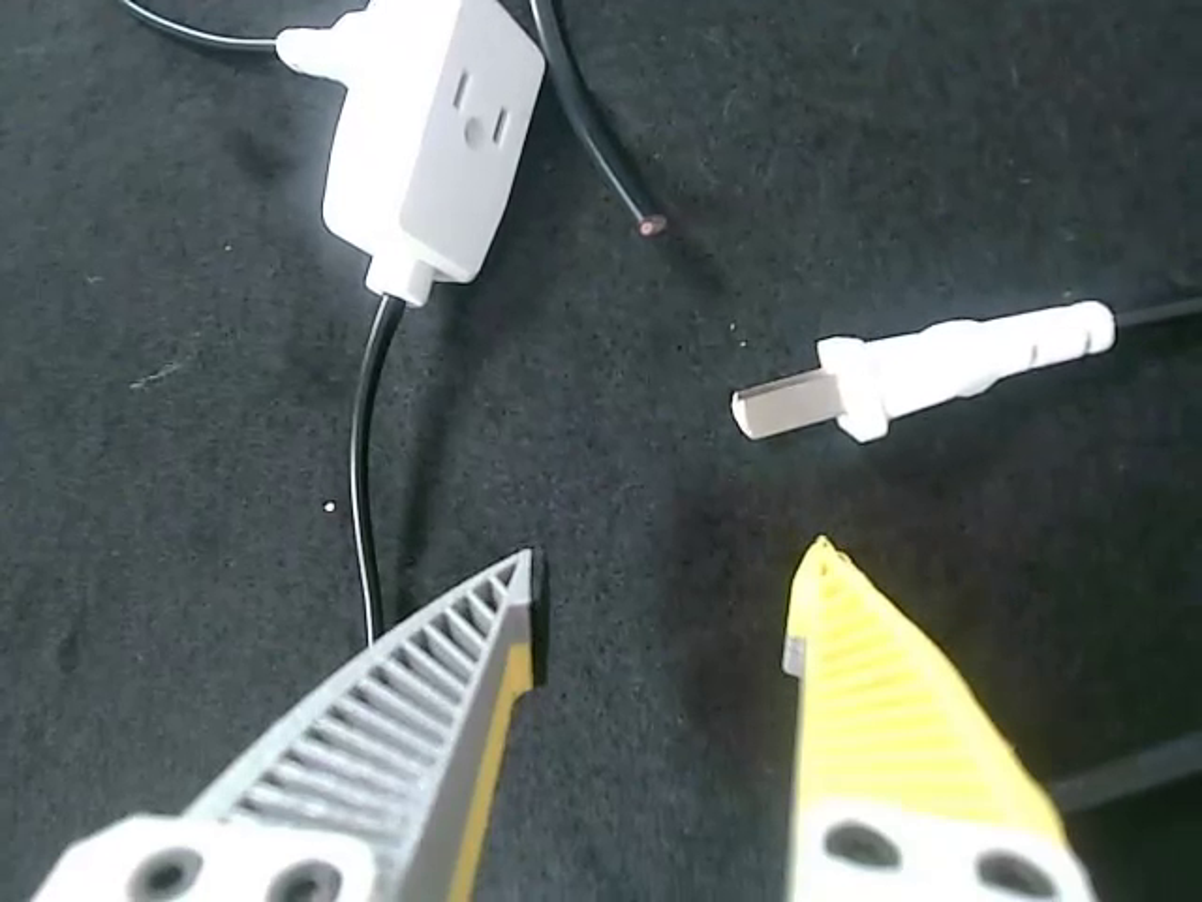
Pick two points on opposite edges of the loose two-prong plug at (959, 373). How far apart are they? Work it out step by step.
True size: about 5.7 cm
Endpoints: (731, 406), (1105, 353)
Apparent size = sqrt((1105 - 731)^2 + (406 - 353)^2) = 378 px
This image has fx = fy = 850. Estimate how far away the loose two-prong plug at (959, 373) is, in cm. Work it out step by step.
Distance from the camera = focal length * true size / apparent size = 850 * 5.7 / 378 = 12.8 cm
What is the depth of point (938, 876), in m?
0.07
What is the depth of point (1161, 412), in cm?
12.7
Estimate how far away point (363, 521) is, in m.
0.16
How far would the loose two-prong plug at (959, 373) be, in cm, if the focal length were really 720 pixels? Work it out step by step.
Distance from the camera = focal length * true size / apparent size = 720 * 5.7 / 378 = 10.9 cm
